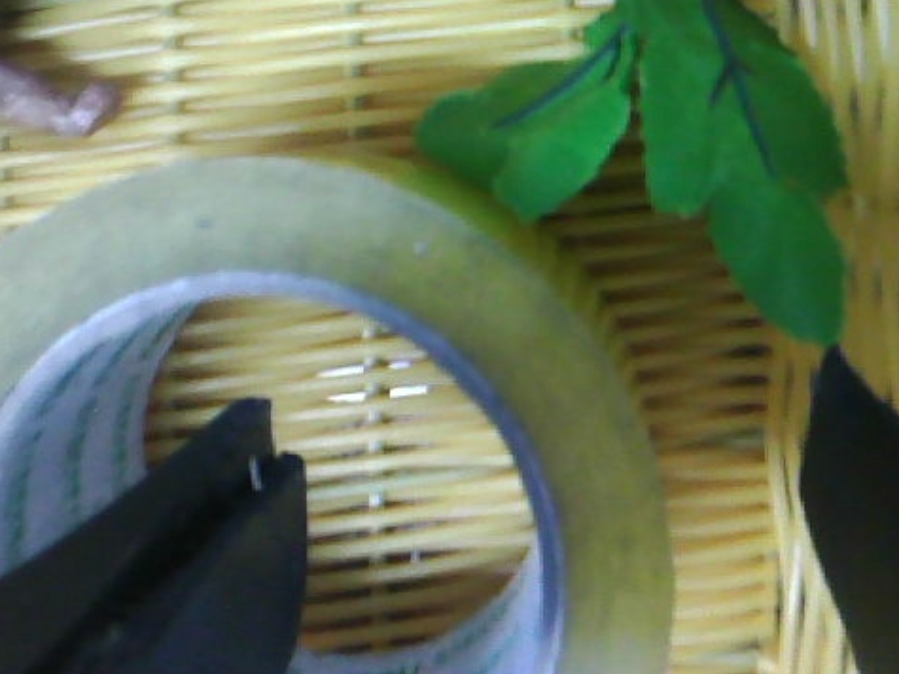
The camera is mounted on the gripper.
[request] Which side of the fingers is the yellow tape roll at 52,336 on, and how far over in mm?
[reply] 66 millimetres to the left
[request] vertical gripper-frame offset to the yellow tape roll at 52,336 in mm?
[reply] 11 millimetres up
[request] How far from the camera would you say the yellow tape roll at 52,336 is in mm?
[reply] 124 millimetres
